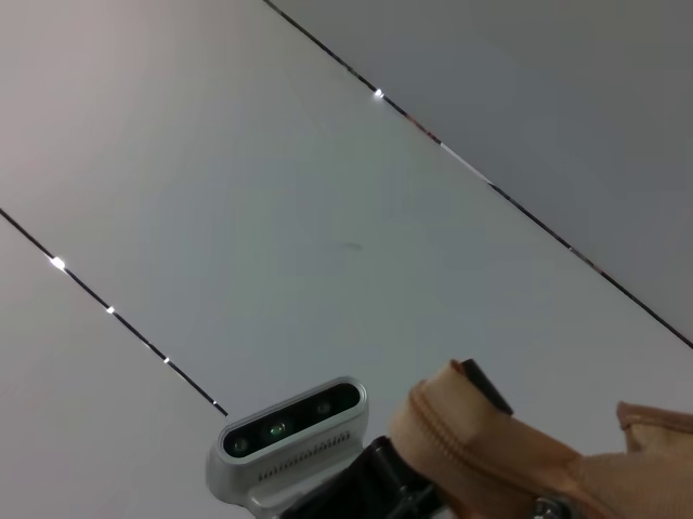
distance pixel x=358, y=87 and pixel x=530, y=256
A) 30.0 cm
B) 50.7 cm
A) 30.0 cm
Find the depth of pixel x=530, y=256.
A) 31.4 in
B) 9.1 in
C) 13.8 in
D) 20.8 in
A) 31.4 in
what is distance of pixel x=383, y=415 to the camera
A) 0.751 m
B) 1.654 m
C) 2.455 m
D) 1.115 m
A) 0.751 m
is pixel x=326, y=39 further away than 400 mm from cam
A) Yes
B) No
A) Yes
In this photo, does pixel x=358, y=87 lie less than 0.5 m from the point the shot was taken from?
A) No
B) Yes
A) No
